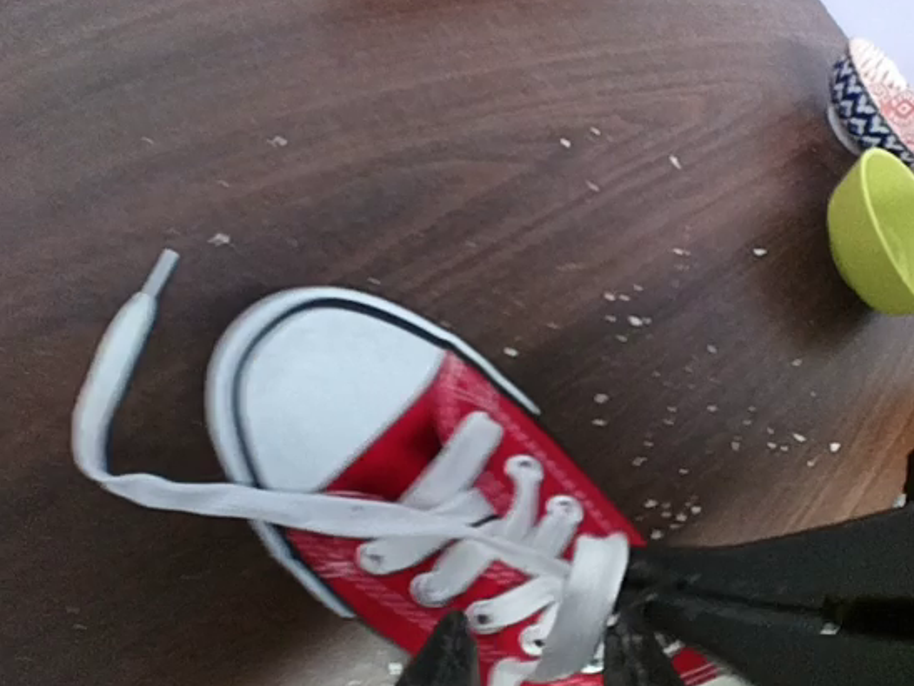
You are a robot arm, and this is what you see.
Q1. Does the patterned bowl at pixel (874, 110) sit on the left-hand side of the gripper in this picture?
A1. No.

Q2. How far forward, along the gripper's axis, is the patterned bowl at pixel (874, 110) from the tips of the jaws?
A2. The patterned bowl at pixel (874, 110): 29.7 centimeters.

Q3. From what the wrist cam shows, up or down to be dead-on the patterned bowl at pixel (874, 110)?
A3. Up, in the camera frame.

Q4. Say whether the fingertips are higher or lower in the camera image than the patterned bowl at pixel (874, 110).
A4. The fingertips are lower in the camera image.

